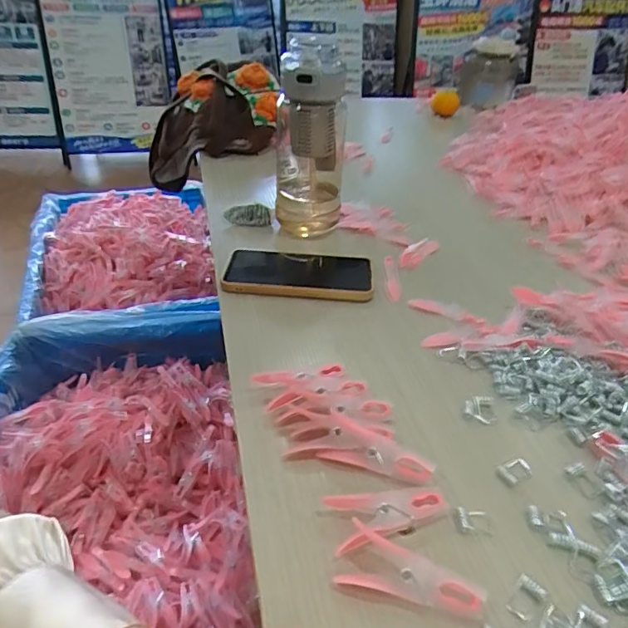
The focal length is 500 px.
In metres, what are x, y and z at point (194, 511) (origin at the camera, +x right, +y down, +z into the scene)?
(-0.188, 0.311, 0.788)

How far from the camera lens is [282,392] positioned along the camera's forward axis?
0.388 m

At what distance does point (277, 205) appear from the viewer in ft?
2.000

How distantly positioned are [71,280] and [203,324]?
0.360m

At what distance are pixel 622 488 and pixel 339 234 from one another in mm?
392

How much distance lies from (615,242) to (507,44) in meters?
0.736

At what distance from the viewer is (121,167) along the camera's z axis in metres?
2.624

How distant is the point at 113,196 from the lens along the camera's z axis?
136.8 cm

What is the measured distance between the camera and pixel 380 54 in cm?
243.7

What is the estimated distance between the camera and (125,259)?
1.145 meters

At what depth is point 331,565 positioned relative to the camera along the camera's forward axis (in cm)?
29.0

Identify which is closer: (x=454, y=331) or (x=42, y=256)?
(x=454, y=331)

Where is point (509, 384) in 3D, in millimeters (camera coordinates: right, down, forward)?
(161, 58, 411)

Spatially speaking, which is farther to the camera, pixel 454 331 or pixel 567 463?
pixel 454 331

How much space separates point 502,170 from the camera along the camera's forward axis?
2.540ft

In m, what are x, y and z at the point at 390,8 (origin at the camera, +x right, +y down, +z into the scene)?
(0.369, -1.465, 2.396)

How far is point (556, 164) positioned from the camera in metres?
0.775

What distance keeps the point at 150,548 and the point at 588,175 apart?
32.74 inches

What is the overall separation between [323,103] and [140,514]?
0.666 metres

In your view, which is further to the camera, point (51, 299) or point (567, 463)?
point (51, 299)

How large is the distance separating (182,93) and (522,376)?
31.02 inches

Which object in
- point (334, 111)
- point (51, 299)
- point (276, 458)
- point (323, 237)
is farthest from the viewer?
point (51, 299)

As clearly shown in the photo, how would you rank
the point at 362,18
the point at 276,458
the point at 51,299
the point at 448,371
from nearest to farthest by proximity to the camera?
the point at 276,458 < the point at 448,371 < the point at 51,299 < the point at 362,18
